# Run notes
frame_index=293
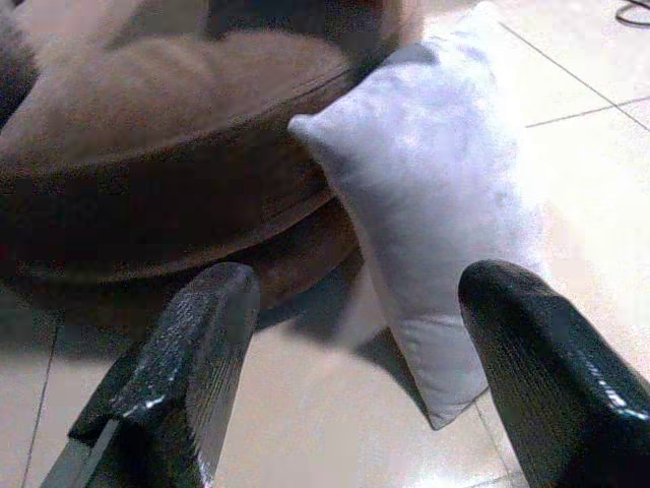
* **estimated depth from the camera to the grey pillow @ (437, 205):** 37.5 cm
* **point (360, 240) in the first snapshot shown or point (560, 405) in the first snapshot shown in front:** point (560, 405) in the first snapshot shown
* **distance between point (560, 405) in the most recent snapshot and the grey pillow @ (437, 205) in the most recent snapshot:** 32.3 cm
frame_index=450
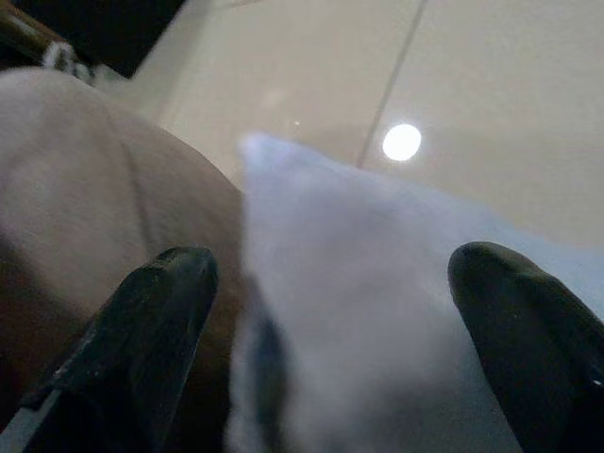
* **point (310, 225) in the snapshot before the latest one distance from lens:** 51.4 cm
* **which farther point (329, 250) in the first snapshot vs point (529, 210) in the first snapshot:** point (329, 250) in the first snapshot
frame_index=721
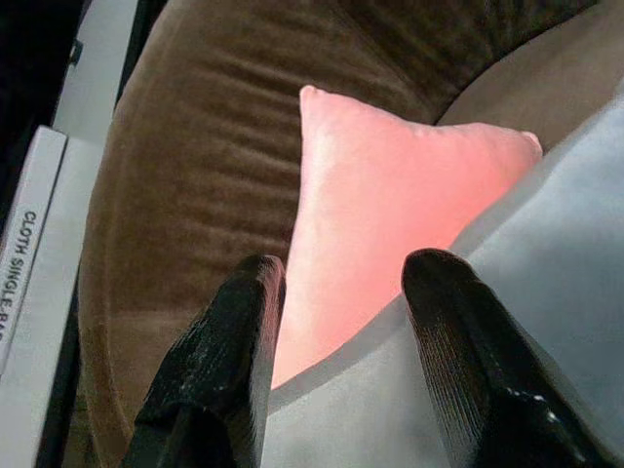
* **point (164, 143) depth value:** 45.4 cm
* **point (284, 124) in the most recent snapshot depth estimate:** 46.0 cm
